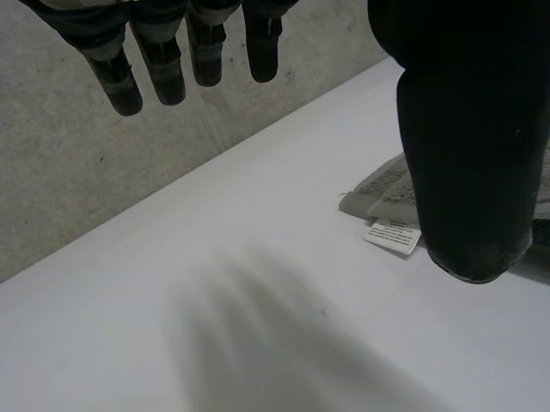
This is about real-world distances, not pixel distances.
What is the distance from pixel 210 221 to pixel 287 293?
198 mm

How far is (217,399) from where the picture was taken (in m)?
0.22

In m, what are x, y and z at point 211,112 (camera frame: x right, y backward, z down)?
(-0.128, -0.675, -0.194)

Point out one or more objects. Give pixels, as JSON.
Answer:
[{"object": "white label", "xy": [394, 237]}]

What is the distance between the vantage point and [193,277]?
0.35m

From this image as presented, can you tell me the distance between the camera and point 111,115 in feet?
1.93

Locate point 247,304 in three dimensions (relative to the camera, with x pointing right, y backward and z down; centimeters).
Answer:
(-2.4, -28.6, 8.1)

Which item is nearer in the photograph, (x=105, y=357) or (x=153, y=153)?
(x=105, y=357)

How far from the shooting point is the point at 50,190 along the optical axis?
568 mm

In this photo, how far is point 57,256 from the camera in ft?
1.85

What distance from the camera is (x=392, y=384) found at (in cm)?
19.1

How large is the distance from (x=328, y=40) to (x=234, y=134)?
31.7 centimetres

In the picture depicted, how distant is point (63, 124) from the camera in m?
0.56

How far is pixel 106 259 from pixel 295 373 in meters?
0.36

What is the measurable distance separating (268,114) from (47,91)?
0.40 meters

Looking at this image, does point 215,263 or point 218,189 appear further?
point 218,189

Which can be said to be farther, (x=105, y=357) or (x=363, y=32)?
(x=363, y=32)

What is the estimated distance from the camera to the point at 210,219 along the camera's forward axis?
45.4cm
